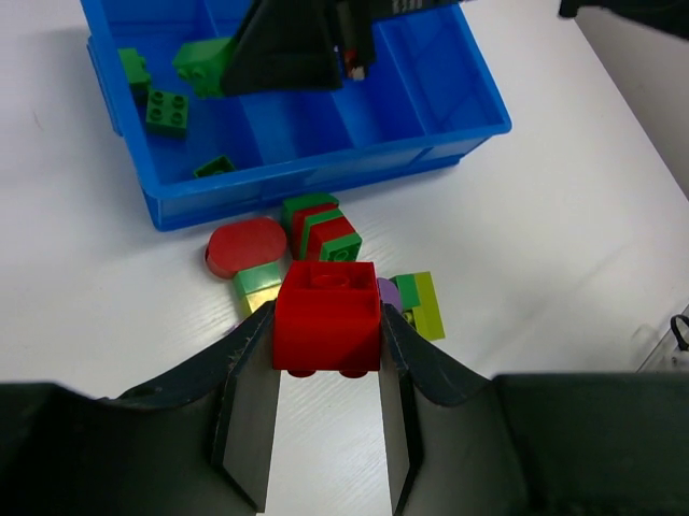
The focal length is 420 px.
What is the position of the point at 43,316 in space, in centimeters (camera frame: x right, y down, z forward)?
(-21.5, 4.1, 29.4)

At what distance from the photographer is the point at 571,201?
1.812 feet

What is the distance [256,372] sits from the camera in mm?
102

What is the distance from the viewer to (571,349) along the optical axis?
18.97 inches

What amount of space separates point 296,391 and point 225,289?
4.06 inches

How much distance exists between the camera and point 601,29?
2.282 feet

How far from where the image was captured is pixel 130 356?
309mm

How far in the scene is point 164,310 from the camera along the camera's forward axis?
1.070 ft

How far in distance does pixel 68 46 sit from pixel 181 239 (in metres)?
0.188

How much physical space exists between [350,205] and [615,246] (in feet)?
1.271

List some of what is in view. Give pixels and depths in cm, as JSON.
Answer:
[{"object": "red brick", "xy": [325, 316], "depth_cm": 12.3}]

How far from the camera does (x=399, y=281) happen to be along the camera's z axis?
38.3 cm

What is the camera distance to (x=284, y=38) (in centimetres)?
24.4

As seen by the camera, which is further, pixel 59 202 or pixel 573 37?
pixel 573 37

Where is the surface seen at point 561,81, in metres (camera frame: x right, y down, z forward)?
(0.315, -0.263, 0.619)

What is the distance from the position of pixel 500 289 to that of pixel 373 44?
316mm

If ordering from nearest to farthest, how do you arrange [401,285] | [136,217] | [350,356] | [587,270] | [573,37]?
[350,356] → [136,217] → [401,285] → [587,270] → [573,37]

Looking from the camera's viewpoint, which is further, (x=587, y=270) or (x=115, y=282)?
(x=587, y=270)
